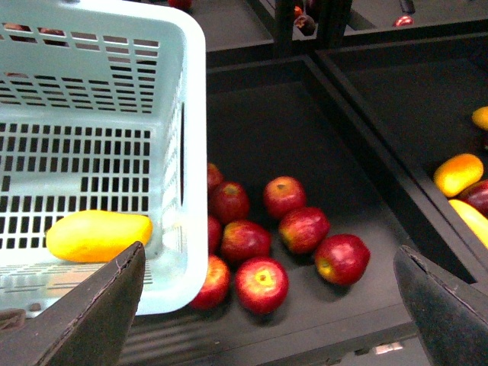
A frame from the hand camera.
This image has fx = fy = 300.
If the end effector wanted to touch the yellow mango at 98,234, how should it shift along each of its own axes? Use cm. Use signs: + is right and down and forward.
[-17.6, 15.2, 19.7]

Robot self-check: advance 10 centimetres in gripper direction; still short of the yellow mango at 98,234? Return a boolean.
True

